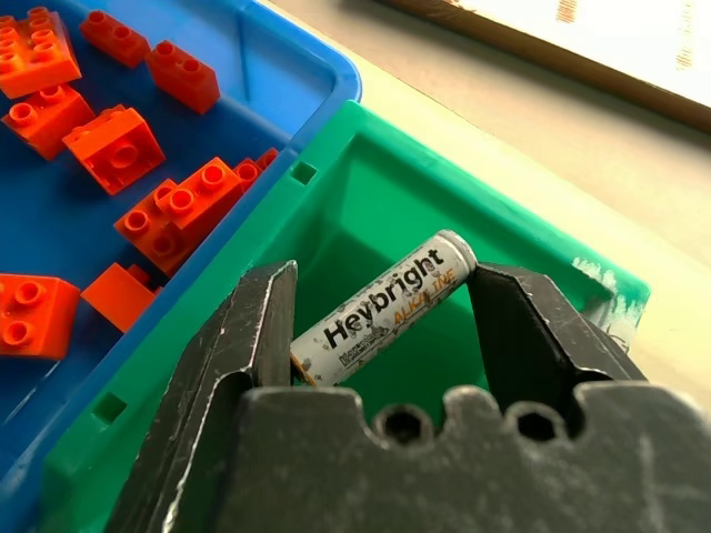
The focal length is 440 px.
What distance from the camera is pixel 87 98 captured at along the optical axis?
0.678 ft

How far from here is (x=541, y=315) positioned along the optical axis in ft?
0.23

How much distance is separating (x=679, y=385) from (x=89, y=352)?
23.9 cm

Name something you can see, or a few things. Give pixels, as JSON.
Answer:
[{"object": "small deep green plastic bin", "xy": [334, 212]}]

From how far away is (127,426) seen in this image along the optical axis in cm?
10.3

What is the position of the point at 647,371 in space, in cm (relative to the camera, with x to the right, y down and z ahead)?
(12.5, 4.5, 18.3)

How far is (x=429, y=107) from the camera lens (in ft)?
0.73

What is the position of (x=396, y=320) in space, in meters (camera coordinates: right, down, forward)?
(0.011, 0.013, 0.103)

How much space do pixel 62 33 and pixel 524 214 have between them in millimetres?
215

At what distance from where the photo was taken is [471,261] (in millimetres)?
108

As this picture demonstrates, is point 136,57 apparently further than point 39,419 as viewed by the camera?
Yes

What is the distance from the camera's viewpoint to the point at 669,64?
0.23 m

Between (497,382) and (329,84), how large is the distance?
0.13 metres

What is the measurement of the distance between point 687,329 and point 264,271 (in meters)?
0.19

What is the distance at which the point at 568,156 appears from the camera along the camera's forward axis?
0.22 m

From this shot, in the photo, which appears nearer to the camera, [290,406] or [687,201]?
[290,406]

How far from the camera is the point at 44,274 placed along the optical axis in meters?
0.18

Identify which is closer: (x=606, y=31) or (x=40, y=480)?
(x=40, y=480)
